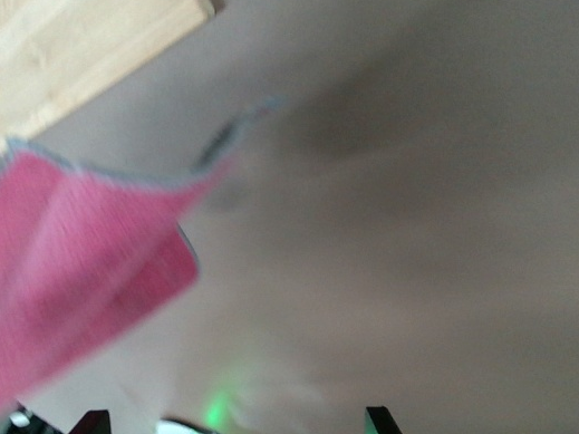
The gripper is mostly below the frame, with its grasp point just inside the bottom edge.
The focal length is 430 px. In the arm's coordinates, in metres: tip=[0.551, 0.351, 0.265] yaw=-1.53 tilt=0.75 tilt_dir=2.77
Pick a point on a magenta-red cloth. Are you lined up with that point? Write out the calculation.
Magenta-red cloth: pixel (63, 252)
Spot straight below the gripper: (368, 106)
Gap right in the image ~ -0.133 m
Gap up in the image ~ -0.012 m
Image right, in the arm's axes = (cos(yaw), sin(yaw)) = (cos(-1.53), sin(-1.53)) = (0.041, -0.999)
Image up, in the arm's axes = (-sin(yaw), cos(yaw)) = (0.999, 0.041)
Move = gap right * image right + gap up * image up = -0.133 * (0.041, -0.999) + (-0.012) * (0.999, 0.041) = (-0.017, 0.132) m
Goal = tip + move = (0.551, 0.351) + (-0.017, 0.132) = (0.534, 0.483) m
Distance to move = sqrt((-0.017)**2 + 0.132**2) = 0.133 m
Lined up (within 0.02 m)? 0.133 >= 0.02, so no
